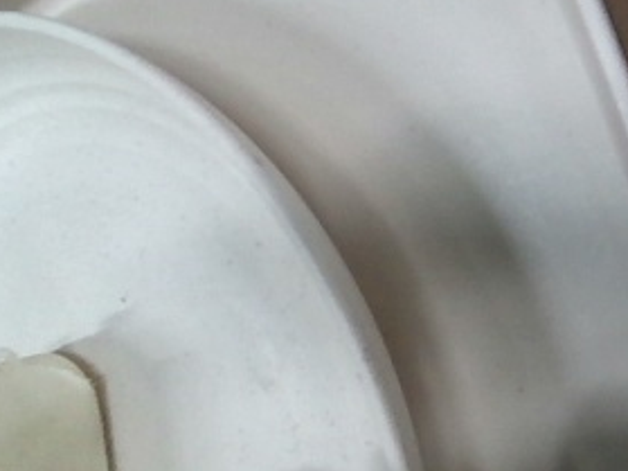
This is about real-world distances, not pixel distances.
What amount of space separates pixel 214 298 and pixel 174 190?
2.4 centimetres

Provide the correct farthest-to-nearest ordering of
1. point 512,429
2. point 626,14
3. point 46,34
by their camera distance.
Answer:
point 46,34 → point 512,429 → point 626,14

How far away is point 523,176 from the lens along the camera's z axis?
0.15 m

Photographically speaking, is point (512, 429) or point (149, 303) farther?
point (149, 303)

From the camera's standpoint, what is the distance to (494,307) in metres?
0.15

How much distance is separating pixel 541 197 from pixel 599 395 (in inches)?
1.40

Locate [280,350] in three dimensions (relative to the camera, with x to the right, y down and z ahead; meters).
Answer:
(-0.006, 0.023, 0.179)

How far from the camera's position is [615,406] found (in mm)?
142

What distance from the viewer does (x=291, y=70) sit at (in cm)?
17.3

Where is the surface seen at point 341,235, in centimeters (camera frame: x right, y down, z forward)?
(0.6, 0.0, 17.0)

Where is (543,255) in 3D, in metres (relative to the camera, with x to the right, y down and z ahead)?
(0.040, 0.004, 0.146)

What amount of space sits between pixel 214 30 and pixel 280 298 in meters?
0.06

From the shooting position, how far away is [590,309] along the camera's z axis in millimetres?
142

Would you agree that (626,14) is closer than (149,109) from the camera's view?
Yes

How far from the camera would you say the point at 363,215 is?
0.17 m

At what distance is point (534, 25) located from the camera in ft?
0.46

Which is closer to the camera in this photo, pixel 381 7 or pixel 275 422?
pixel 381 7

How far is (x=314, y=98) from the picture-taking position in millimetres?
171

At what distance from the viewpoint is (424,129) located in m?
0.16

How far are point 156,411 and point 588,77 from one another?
12.2 centimetres

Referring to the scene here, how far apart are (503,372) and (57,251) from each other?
11.1 centimetres

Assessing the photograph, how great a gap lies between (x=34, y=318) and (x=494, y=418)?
11.9 centimetres

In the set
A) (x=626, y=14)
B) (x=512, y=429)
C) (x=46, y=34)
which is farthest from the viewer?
(x=46, y=34)
